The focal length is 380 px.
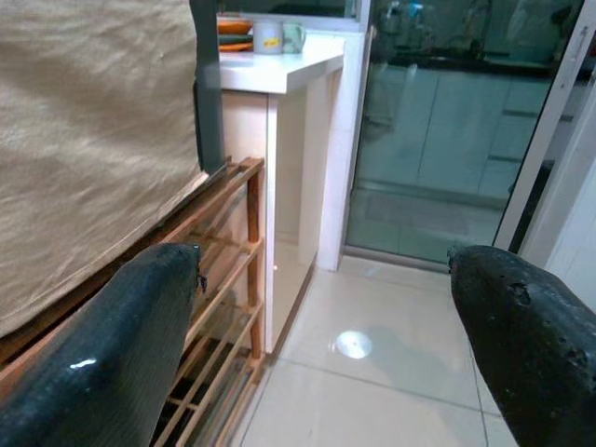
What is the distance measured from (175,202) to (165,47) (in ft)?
0.576

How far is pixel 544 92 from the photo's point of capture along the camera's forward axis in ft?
3.578

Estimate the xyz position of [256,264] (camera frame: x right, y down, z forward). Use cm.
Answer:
(-8.7, 9.8, 83.1)

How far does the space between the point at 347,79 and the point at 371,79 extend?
0.149 m

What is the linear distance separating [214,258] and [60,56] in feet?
1.546

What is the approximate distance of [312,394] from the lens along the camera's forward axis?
98.7cm

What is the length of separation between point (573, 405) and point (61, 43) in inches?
14.23

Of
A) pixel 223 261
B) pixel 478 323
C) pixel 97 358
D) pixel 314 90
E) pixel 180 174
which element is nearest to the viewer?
pixel 97 358

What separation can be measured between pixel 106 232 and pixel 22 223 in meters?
0.081

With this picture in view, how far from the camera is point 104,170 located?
0.352 m

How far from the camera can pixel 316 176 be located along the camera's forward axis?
109.6 centimetres

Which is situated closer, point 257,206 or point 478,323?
point 478,323

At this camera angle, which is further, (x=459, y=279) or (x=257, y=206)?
(x=257, y=206)

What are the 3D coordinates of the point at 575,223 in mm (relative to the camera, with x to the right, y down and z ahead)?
(785, 13, 1060)

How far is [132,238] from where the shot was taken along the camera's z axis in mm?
400

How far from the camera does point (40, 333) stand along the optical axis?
1.061 feet

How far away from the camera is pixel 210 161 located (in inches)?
21.96

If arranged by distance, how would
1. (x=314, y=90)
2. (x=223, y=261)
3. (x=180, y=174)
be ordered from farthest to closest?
1. (x=314, y=90)
2. (x=223, y=261)
3. (x=180, y=174)

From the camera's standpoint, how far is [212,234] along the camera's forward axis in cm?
69.5

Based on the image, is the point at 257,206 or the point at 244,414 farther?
the point at 244,414

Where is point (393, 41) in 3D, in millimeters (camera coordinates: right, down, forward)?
(294, -537, 1140)

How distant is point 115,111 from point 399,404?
0.953m

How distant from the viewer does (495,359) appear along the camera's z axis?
0.080 metres
